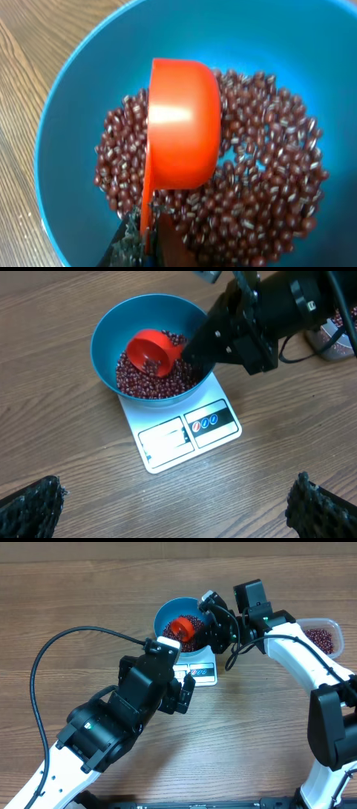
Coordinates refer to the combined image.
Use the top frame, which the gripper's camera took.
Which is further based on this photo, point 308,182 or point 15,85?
point 15,85

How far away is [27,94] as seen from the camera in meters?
0.29

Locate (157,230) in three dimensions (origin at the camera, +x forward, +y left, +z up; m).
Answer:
(0.077, 0.006, -0.028)

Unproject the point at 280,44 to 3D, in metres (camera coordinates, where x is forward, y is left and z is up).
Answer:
(0.157, -0.058, 0.051)

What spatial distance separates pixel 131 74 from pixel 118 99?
0.062 feet

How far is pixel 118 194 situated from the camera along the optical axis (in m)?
0.16

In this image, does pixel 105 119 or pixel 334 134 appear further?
pixel 105 119

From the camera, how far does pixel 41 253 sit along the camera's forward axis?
22.2cm

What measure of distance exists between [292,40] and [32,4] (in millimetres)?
348

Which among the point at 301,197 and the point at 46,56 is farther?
the point at 46,56

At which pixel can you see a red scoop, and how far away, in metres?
(179, 123), 0.101 metres

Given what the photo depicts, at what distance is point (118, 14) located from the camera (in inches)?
5.84

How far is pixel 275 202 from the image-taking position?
5.70 inches

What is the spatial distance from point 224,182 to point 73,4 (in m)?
0.30

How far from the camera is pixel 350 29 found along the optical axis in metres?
0.12

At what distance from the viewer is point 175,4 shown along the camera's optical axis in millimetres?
153

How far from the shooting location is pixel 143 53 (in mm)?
173

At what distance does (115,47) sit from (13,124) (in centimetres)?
19.2
